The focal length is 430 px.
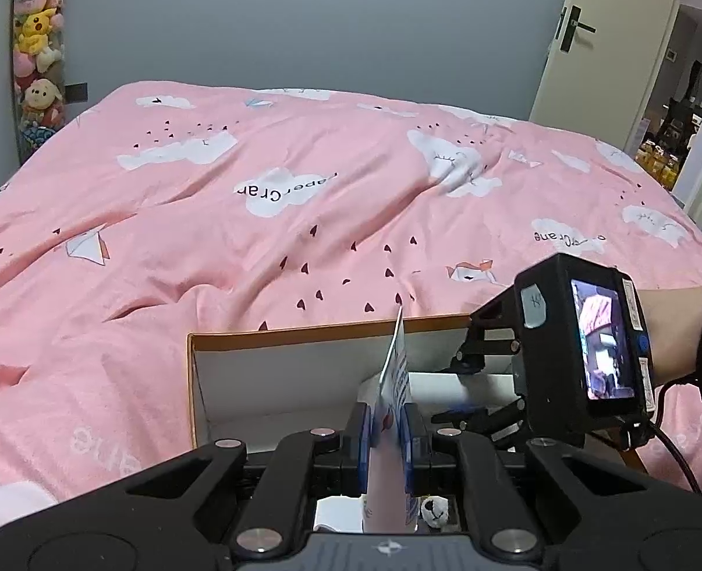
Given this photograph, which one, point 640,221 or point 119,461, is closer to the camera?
point 119,461

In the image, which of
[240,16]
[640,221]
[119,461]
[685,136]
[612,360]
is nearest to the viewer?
[612,360]

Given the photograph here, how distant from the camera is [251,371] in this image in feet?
1.029

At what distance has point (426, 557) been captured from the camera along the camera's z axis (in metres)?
0.054

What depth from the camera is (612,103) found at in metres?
1.975

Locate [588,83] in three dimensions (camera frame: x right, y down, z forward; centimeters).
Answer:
(124.1, -111.1, 188.9)

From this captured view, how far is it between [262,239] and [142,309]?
0.207 m

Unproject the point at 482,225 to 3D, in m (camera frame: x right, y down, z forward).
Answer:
(0.219, -0.102, 0.703)

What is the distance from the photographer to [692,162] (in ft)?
8.271

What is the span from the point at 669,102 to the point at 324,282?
4892 mm

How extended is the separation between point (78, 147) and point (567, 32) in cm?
212.6

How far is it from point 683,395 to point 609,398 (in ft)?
0.935

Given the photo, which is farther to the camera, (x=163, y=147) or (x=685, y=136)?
(x=685, y=136)

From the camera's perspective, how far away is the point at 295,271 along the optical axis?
1.601 ft

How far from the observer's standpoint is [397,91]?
77.11 inches

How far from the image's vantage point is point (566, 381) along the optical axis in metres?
0.170

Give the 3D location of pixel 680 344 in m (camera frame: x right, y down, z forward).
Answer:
(0.186, 0.032, 0.193)

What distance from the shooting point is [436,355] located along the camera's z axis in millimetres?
359

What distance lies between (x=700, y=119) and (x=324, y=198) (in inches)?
175.47

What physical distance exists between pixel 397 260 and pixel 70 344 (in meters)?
0.391

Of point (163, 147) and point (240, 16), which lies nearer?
point (163, 147)

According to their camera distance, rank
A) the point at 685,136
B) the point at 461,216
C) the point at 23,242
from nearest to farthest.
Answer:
the point at 23,242 < the point at 461,216 < the point at 685,136

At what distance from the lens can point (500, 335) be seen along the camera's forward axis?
30.3 centimetres
